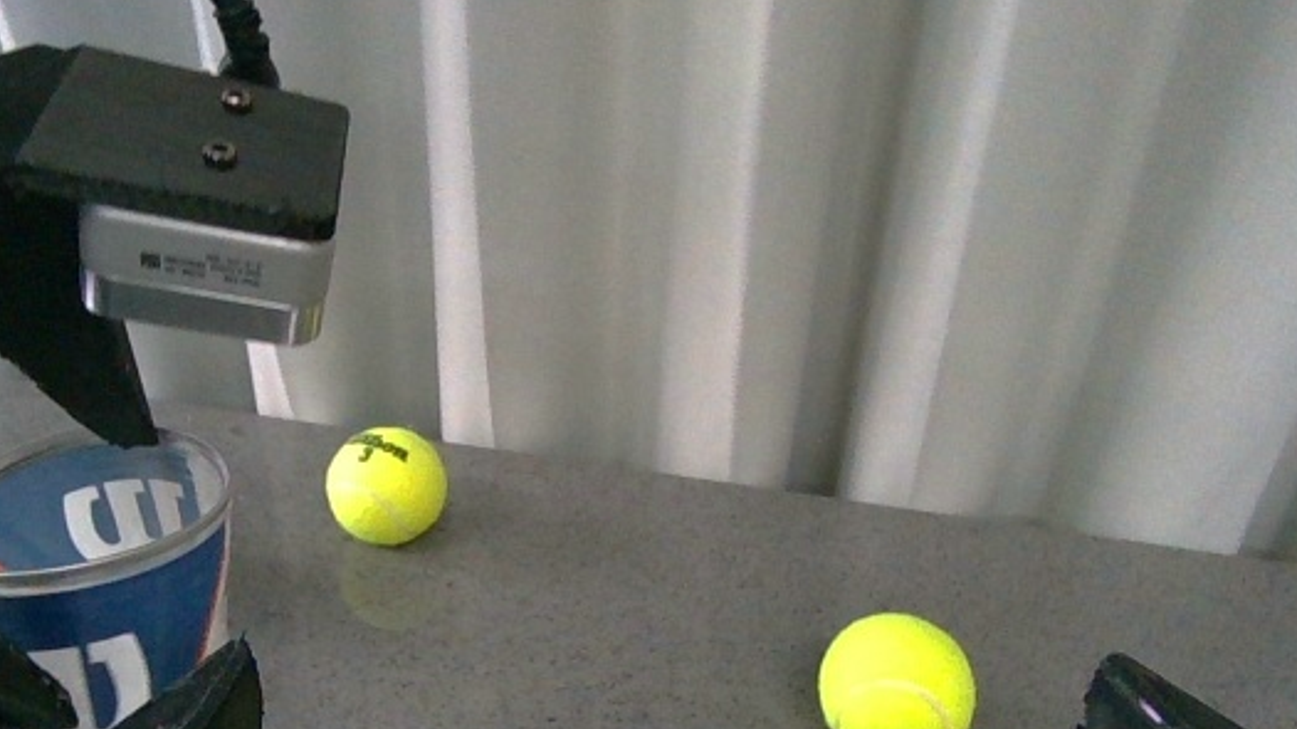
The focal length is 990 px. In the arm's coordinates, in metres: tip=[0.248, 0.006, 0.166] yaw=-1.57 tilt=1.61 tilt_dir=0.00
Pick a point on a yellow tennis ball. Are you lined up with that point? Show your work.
Yellow tennis ball: at (895, 675)
Where the gripper would land if lowered straight down: below the image
Gap right in the image ≈ 0.126 m
Gap up in the image ≈ 0.251 m
Image right, in the arm's axes = (cos(yaw), sin(yaw)) = (cos(-1.57), sin(-1.57)) = (0.001, -1.000)
Image up, in the arm's axes = (-sin(yaw), cos(yaw)) = (1.000, 0.001)
Move = gap right × image right + gap up × image up = 0.126 × (0.001, -1.000) + 0.251 × (1.000, 0.001) = (0.251, -0.126) m
Target = tip + move = (0.248, 0.006) + (0.251, -0.126) = (0.499, -0.120) m
Length of the move = √(0.251² + (-0.126)²) = 0.281 m
Lined up (within 0.02 m)? 0.281 ≥ 0.02, so no
